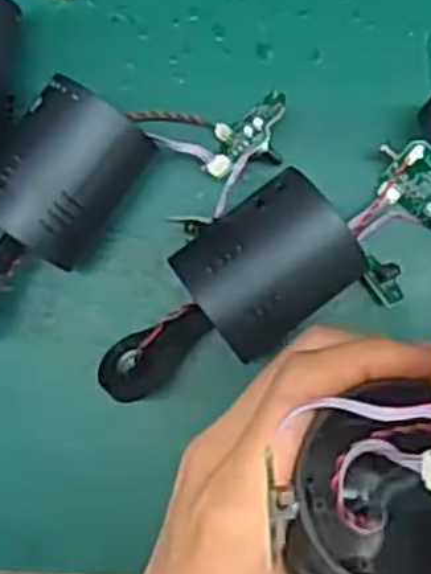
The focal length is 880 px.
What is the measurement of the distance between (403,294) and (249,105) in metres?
0.110

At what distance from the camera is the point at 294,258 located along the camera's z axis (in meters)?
0.341

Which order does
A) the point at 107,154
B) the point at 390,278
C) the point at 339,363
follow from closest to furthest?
1. the point at 339,363
2. the point at 107,154
3. the point at 390,278

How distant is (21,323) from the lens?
1.358 ft

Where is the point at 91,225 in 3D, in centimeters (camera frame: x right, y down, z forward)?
(-5.1, -2.6, 36.1)

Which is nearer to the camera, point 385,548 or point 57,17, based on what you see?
point 385,548

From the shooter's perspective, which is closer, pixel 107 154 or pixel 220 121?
pixel 107 154

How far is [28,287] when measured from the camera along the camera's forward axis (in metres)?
0.400

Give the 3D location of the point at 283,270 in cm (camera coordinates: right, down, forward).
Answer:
(2.6, -0.7, 34.1)

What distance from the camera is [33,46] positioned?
0.401m

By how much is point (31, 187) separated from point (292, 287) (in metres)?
0.110

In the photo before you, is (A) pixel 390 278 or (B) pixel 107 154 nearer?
(B) pixel 107 154

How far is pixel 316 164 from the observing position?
1.313 ft

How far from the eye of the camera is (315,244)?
1.121 ft

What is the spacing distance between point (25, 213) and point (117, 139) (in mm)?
47

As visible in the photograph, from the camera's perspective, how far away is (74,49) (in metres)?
0.402

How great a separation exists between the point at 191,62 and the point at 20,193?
0.357 feet

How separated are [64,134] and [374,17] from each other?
0.160 m

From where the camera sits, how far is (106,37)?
0.404 metres

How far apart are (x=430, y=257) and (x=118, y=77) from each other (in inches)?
6.48

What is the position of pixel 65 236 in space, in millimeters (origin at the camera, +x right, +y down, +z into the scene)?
(-60, -21, 354)

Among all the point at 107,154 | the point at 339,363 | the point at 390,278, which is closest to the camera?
the point at 339,363

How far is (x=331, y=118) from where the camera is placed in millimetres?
402
